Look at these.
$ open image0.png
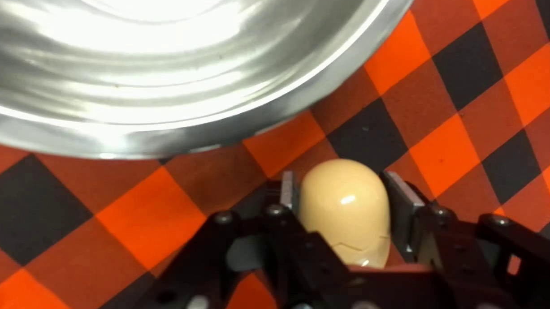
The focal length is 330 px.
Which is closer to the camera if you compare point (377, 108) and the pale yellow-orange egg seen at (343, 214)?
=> the pale yellow-orange egg seen at (343, 214)
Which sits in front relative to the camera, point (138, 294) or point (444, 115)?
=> point (138, 294)
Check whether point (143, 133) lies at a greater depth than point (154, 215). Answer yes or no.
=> no
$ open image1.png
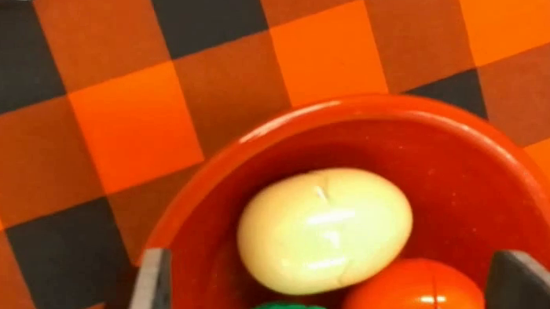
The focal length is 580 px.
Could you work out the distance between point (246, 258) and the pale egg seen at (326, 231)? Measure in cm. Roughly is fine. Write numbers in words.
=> three centimetres
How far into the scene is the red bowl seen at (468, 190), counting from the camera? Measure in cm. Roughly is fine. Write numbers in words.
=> twenty-two centimetres
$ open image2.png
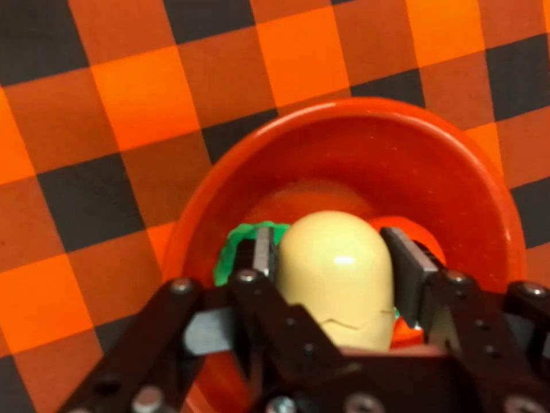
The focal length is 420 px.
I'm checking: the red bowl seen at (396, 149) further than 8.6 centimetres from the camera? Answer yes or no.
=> yes
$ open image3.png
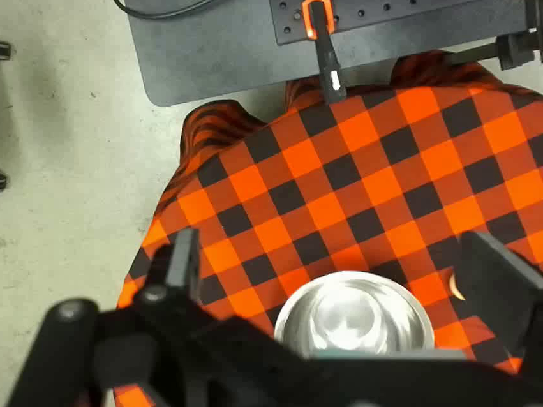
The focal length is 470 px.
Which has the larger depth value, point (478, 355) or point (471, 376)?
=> point (478, 355)
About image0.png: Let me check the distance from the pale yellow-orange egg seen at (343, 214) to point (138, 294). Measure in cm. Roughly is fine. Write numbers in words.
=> twelve centimetres
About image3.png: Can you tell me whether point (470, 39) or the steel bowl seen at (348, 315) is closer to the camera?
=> point (470, 39)
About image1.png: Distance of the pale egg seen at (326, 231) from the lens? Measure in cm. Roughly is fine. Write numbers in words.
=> twenty centimetres
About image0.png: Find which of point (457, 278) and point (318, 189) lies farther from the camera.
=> point (318, 189)
